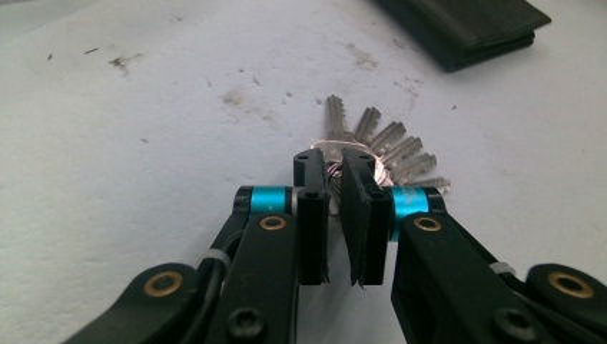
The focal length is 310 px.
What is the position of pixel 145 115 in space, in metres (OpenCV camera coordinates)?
(-0.062, -0.022, 0.122)

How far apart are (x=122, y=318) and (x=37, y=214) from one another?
0.073 m

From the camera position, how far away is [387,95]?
156mm

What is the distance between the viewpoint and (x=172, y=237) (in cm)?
10.0

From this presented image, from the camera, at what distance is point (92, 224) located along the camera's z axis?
9.7 centimetres

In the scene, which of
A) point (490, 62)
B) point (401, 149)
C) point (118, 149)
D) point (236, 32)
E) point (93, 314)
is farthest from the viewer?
point (490, 62)

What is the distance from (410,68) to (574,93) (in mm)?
111

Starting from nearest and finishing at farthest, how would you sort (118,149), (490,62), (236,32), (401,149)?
(118,149), (401,149), (236,32), (490,62)

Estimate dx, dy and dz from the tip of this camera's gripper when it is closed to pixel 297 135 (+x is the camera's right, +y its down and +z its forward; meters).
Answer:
(-0.012, -0.023, 0.018)

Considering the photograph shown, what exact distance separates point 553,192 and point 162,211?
0.168m

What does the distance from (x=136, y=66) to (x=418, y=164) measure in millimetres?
130

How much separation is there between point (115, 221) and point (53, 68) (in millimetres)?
76

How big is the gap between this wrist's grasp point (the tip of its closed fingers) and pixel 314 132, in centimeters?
3.2

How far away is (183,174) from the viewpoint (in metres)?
0.112

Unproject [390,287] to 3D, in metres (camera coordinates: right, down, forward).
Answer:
(0.028, 0.037, 0.099)

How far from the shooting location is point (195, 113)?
0.127m

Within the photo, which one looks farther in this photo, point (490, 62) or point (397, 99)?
point (490, 62)

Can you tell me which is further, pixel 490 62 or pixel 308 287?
pixel 490 62

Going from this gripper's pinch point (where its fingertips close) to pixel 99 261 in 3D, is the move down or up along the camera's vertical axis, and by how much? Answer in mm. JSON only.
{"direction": "down", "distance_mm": 19}

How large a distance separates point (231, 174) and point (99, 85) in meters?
0.067

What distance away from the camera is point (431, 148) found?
0.143 meters

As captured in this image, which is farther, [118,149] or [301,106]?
[301,106]

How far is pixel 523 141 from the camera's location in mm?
158

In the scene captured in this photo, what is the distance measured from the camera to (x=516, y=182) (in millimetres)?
142

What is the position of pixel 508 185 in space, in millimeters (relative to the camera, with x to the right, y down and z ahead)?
(93, 6, 140)

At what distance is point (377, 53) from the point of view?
0.565 ft

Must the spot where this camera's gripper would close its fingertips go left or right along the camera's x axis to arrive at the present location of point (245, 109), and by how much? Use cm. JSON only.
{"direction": "left", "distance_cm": 3.5}
